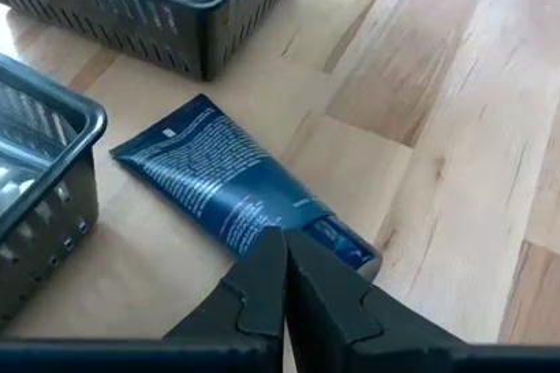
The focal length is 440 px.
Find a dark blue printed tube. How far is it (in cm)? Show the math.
Location: (235, 193)
Edges: (219, 240), (284, 169)
Size in pixels = √((284 - 219)² + (240 - 169)²) = 96 px
Real size ≈ 3.2 cm
Distance = focal length · real size / size in pixels = 440 · 3.2 / 96 = 14.7 cm
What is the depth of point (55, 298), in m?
0.146
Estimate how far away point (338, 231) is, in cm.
13.1
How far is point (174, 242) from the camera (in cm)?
15.5
